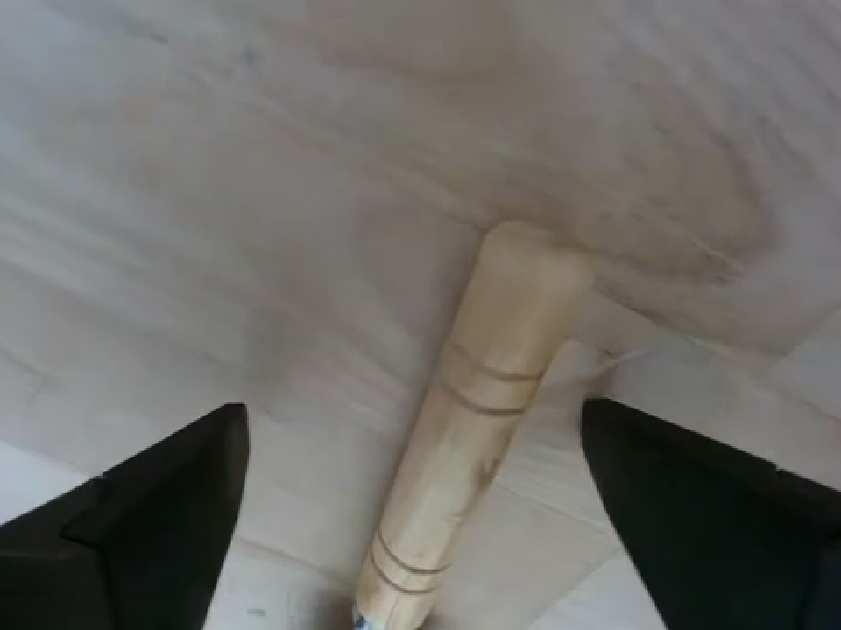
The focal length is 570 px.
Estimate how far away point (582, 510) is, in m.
0.11
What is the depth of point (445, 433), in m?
0.10
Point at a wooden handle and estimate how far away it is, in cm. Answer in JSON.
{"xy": [533, 277], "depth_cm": 8.2}
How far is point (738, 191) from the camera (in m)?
0.08
